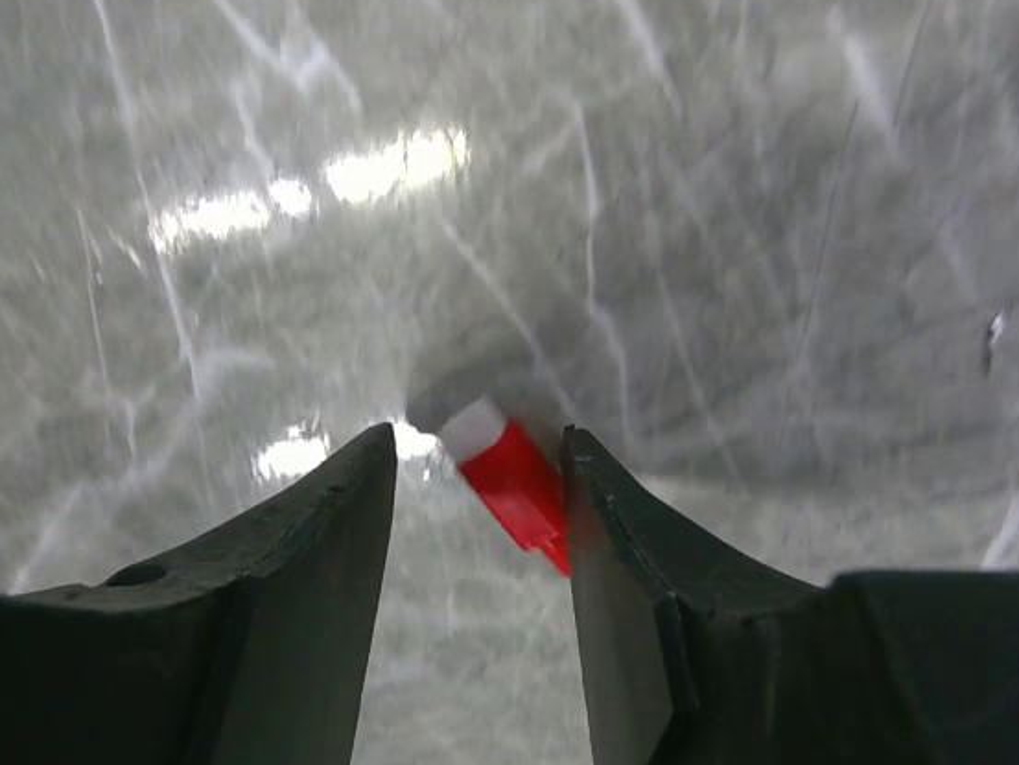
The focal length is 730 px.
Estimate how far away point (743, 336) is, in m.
0.132
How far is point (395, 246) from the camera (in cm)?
14.1
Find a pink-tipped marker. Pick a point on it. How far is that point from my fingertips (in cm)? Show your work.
Where the fingertips would meet: pixel (474, 444), depth ≈ 14.9 cm
Pink-tipped marker: pixel (500, 459), depth ≈ 14.5 cm
Ahead = object depth − fingertip depth = 14.5 − 14.9 = -0.4 cm
Right of the fingertips ≈ 0.5 cm
Down from the fingertips ≈ 0.3 cm
Total distance = √(ahead² + right² + down²) = √((-0.4)² + 0.5² + 0.3²) = 0.7 cm
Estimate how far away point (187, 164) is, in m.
0.144
